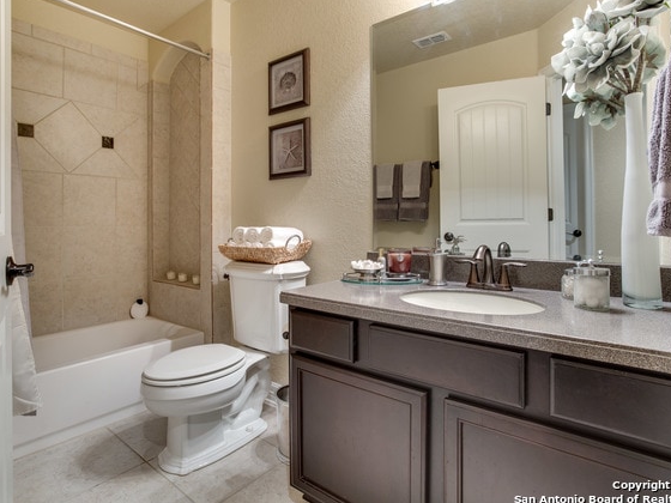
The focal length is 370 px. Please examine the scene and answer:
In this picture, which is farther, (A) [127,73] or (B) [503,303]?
(A) [127,73]

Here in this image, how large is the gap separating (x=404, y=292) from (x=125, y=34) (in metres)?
2.88

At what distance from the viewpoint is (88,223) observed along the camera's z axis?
8.36 feet

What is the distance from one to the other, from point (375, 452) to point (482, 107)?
1.32 meters

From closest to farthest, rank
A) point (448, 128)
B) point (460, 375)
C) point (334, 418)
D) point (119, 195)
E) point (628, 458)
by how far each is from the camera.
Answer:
point (628, 458), point (460, 375), point (334, 418), point (448, 128), point (119, 195)

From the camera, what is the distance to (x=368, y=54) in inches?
69.8

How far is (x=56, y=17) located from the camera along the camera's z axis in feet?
7.81

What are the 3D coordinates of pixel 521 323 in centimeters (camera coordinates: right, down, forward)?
(43, 17, 88)

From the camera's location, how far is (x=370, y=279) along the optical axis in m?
1.49

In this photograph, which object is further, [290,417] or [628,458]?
[290,417]

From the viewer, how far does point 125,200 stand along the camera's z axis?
2.74m

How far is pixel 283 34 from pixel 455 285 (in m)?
1.71

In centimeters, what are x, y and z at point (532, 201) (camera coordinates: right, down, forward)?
(73, -19, 141)

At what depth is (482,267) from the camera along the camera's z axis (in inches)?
56.1

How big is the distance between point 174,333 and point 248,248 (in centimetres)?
114

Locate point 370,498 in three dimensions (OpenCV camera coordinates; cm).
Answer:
(11, 75, 112)

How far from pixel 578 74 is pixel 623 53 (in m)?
0.11

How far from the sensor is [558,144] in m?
1.35

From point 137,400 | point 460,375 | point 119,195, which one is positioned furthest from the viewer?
point 119,195

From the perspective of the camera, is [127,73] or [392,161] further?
[127,73]

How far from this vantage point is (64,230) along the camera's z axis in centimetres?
244

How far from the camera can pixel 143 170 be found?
2844 mm

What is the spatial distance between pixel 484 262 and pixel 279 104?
1434mm
